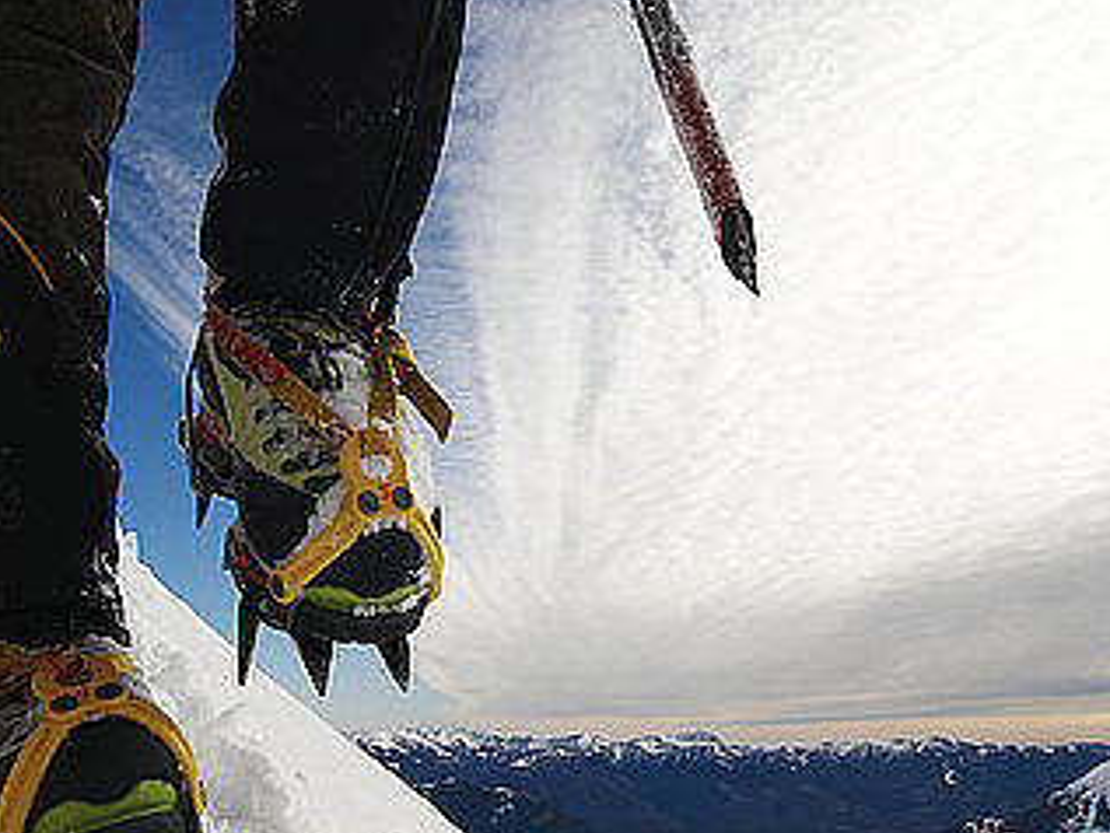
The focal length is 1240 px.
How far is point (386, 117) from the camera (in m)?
0.664
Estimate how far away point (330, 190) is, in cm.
67.0
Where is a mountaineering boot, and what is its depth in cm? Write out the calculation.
Location: (316, 477)
Edge pixels: (271, 306), (404, 687)
Apparent span = √((404 − 271)² + (687 − 306)²) = 404 px
Actual span ≈ 22.0 cm
Distance = focal length × actual span / apparent span = 1240 × 22.0 / 404 = 67.5 cm
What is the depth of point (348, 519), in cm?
64.6
